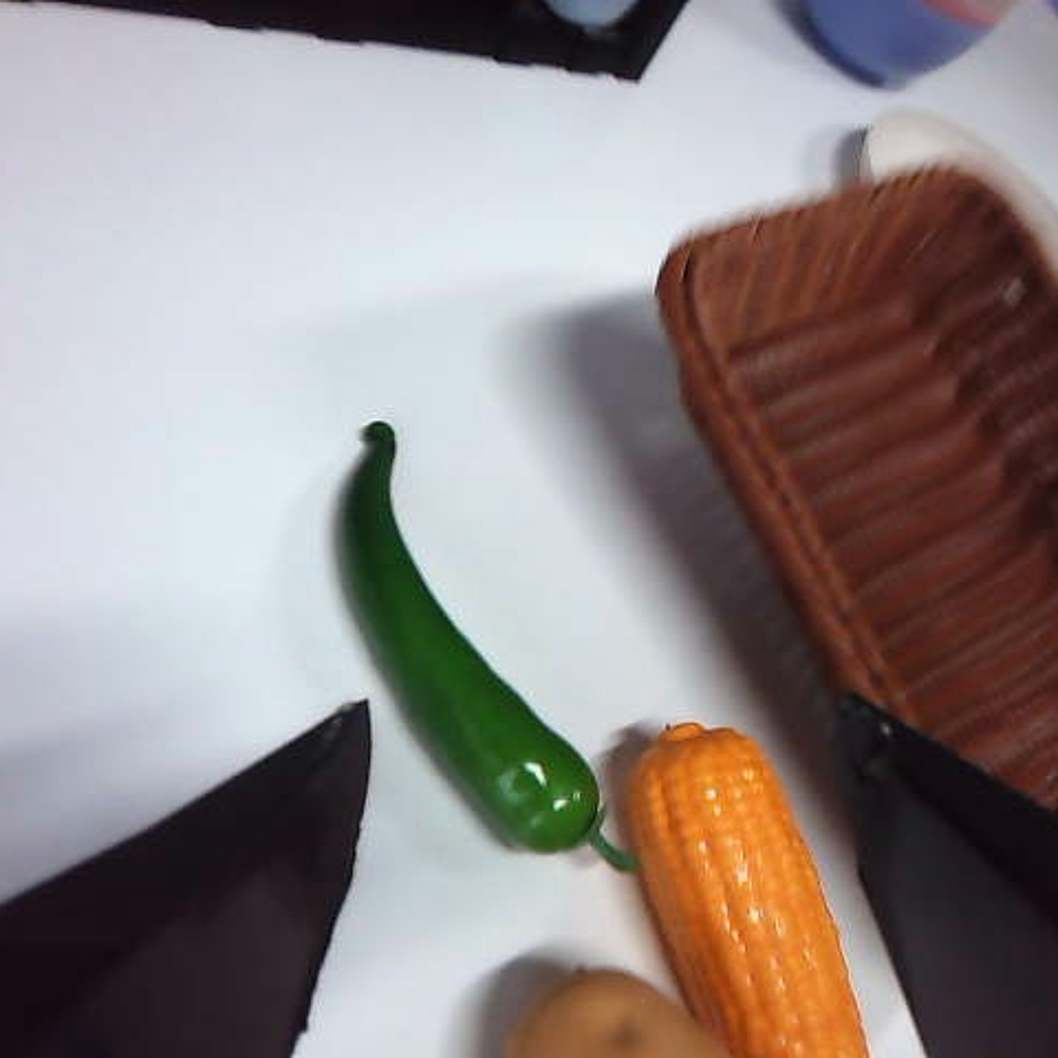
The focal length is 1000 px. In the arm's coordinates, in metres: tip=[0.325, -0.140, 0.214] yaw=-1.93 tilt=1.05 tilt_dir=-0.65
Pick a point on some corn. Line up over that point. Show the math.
Corn: pixel (741, 891)
Spot straight below the gripper: (289, 1002)
Gap right in the picture: about 0.116 m
Gap up in the picture: about 0.031 m
Picture right, in the arm's axes = (cos(yaw), sin(yaw)) = (cos(-1.93), sin(-1.93)) = (-0.352, -0.936)
Picture up, in the arm's axes = (-sin(yaw), cos(yaw)) = (0.936, -0.352)
Move = gap right * picture right + gap up * picture up = 0.116 * (-0.352, -0.936) + 0.031 * (0.936, -0.352) = (-0.012, -0.119) m
Goal = tip + move = (0.325, -0.140) + (-0.012, -0.119) = (0.313, -0.259) m
Distance to move = sqrt((-0.012)^2 + (-0.119)^2) = 0.120 m
Lined up to begin with (within 0.02 m)? 0.120 >= 0.02, so no
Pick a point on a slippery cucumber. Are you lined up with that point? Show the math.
Slippery cucumber: pixel (448, 660)
Spot straight below the gripper: (289, 1002)
Gap right in the picture: about 0.024 m
Gap up in the picture: about 0.095 m
Picture right, in the arm's axes = (cos(yaw), sin(yaw)) = (cos(-1.93), sin(-1.93)) = (-0.352, -0.936)
Picture up, in the arm's axes = (-sin(yaw), cos(yaw)) = (0.936, -0.352)
Move = gap right * picture right + gap up * picture up = 0.024 * (-0.352, -0.936) + 0.095 * (0.936, -0.352) = (0.080, -0.056) m
Goal = tip + move = (0.325, -0.140) + (0.080, -0.056) = (0.405, -0.196) m
Distance to move = sqrt(0.080^2 + (-0.056)^2) = 0.098 m
Lined up (within 0.02 m)? 0.098 >= 0.02, so no
